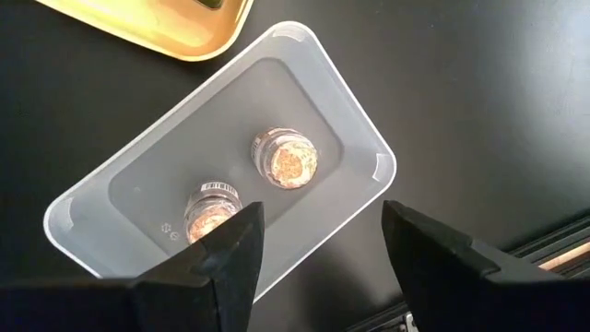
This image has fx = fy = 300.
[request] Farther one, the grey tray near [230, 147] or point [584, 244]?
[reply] Point [584, 244]
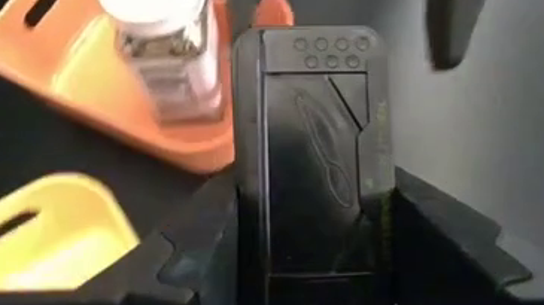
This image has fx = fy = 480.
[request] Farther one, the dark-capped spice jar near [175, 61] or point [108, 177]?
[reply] Point [108, 177]
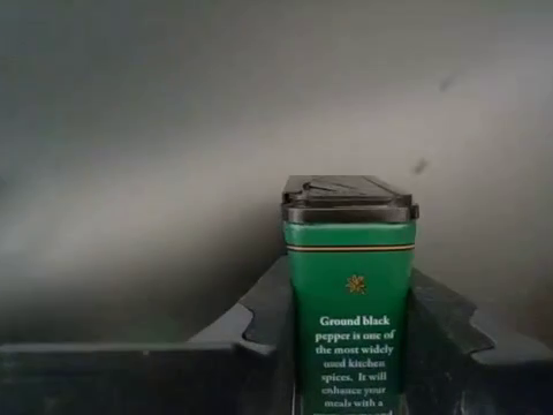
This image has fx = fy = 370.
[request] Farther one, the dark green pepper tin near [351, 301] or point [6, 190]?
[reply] Point [6, 190]
